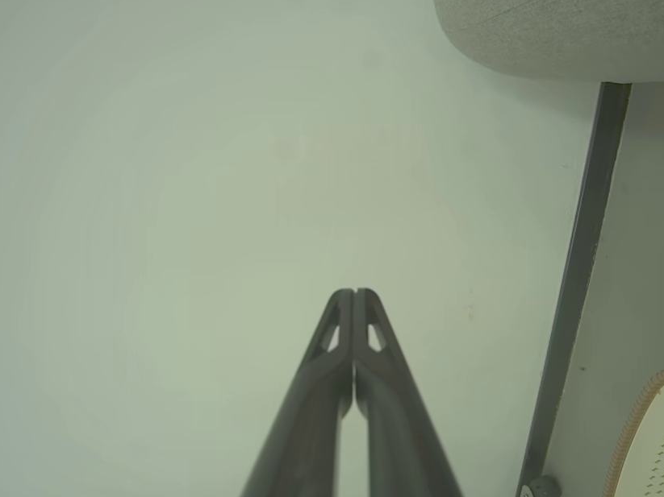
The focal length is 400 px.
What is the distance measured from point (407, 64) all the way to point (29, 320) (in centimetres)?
62.4

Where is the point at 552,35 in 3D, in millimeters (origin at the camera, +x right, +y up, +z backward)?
(144, 140, -259)

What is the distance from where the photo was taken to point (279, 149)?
0.539 metres

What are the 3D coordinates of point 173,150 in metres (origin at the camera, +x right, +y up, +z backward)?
(-0.194, 0.121, -0.530)

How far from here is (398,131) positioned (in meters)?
0.541

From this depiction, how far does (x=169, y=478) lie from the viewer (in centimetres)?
72.3

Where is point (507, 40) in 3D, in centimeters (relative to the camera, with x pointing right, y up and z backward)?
(13.6, 16.1, -31.0)

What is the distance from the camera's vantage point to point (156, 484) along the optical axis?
724mm

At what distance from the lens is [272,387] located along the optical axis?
2.214 ft

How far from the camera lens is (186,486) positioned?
0.735 meters

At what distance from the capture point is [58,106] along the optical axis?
503mm

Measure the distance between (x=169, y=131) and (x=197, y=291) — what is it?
220mm

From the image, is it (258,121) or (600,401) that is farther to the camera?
(600,401)

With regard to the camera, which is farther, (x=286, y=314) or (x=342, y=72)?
(x=286, y=314)

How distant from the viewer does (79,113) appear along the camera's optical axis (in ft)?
1.664

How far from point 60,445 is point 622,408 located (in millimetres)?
926

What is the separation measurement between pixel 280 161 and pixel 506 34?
31.5 cm

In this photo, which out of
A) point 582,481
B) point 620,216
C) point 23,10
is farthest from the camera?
point 582,481

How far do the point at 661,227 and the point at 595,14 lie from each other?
427 mm

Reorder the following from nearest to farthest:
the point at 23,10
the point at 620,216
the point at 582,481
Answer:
the point at 23,10 → the point at 620,216 → the point at 582,481

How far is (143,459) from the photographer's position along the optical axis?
2.296 feet

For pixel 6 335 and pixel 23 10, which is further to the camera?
pixel 6 335

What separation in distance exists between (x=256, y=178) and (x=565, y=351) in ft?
2.040
